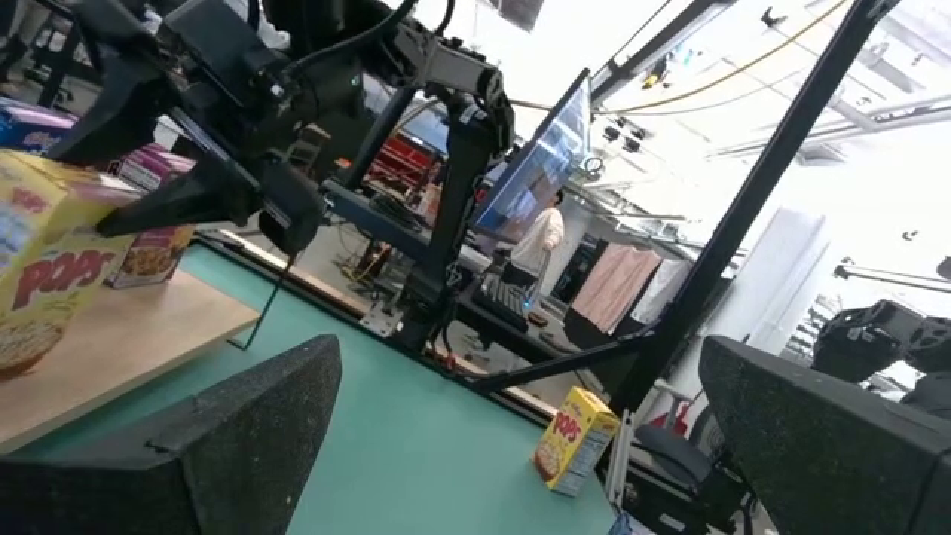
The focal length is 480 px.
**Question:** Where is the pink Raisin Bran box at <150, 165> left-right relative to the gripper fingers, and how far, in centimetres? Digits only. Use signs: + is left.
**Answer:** 30.0

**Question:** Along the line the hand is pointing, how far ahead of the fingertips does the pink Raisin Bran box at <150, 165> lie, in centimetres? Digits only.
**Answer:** 32.7

